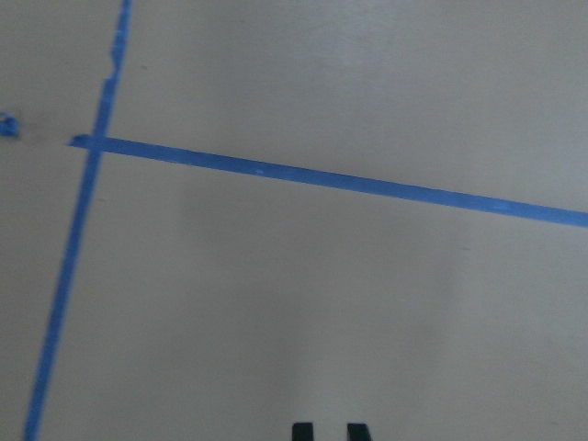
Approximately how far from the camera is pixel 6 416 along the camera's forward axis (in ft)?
0.910

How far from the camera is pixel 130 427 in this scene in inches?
10.98

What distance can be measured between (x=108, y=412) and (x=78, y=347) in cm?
4.7

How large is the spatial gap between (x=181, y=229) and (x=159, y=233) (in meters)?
0.015

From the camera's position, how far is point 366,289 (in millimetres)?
288

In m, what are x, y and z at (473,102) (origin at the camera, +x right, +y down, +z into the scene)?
(0.125, -0.082, 0.298)

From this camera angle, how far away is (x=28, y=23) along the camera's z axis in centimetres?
29.5

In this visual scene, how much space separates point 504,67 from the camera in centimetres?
30.0

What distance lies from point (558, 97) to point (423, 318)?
0.183 meters

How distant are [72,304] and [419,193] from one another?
0.808 ft

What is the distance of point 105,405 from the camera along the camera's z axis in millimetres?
279

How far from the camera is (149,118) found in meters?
0.292

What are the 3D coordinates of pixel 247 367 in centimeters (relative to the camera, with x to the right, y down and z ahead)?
(-3.2, 9.9, 28.3)

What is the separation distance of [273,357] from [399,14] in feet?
0.835

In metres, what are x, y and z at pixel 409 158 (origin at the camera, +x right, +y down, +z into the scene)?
(0.079, -0.042, 0.295)

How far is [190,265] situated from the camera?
28.6 centimetres

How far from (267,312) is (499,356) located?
0.160 m

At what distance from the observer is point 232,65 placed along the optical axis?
0.971 feet
